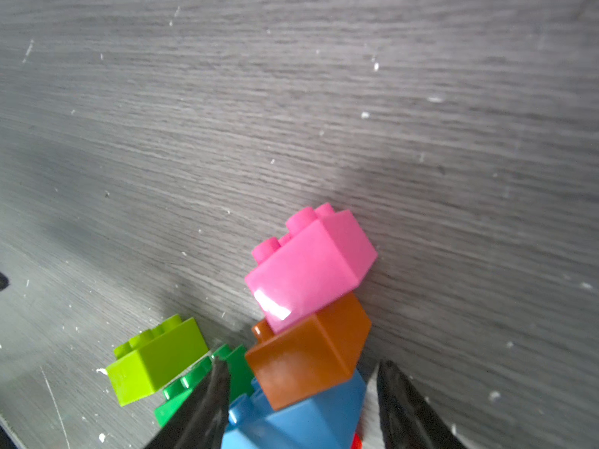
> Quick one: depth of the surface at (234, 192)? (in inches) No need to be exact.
Roughly 5 in.
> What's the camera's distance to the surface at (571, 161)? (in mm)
It's 64 mm away.
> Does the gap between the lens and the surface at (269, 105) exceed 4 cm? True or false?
True
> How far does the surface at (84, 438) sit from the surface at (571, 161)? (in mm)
Best guess: 357 mm.
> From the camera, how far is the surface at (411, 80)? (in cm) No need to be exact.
The depth is 8 cm.
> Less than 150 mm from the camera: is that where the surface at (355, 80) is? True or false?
True
